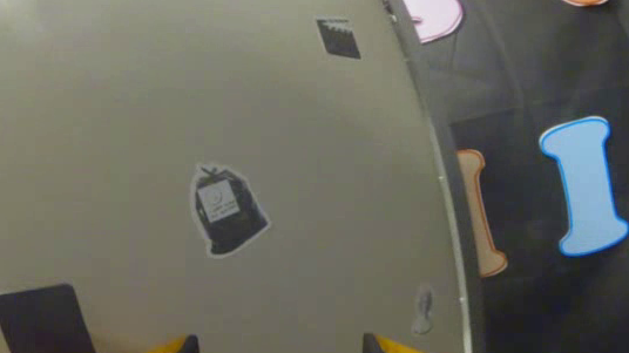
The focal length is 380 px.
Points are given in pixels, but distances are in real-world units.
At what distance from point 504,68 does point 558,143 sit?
7.86 inches

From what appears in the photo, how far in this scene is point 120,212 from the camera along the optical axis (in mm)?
140

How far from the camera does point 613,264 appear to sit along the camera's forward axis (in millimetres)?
582

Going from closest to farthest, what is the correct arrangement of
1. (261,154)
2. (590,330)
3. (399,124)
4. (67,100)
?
(67,100) < (261,154) < (399,124) < (590,330)

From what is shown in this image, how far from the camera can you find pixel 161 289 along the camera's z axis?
5.65 inches

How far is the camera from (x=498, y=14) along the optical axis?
26.49 inches

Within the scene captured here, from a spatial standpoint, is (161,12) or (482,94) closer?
(161,12)

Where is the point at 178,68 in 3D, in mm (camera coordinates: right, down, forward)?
(-65, -61, 171)

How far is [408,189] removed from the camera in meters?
0.29

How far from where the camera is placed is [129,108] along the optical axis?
0.495ft

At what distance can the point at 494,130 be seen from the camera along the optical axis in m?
0.70

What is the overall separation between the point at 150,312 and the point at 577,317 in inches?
32.67

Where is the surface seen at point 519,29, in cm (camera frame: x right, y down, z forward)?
(42.2, -34.5, 65.5)

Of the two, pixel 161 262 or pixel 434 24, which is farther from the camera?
pixel 434 24

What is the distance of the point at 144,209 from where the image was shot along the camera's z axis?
14.7 centimetres

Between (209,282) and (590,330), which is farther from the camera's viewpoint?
(590,330)

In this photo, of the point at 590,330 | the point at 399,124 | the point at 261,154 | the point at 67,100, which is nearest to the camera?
the point at 67,100

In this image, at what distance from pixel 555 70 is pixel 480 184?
1.022 ft

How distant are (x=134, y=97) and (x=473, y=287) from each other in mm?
322

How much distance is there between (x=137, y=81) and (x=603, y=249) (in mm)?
818

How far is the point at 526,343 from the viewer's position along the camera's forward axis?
66.7 centimetres

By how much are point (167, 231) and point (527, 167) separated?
2.321ft

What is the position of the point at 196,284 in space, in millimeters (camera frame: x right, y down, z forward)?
(-51, 53, 155)
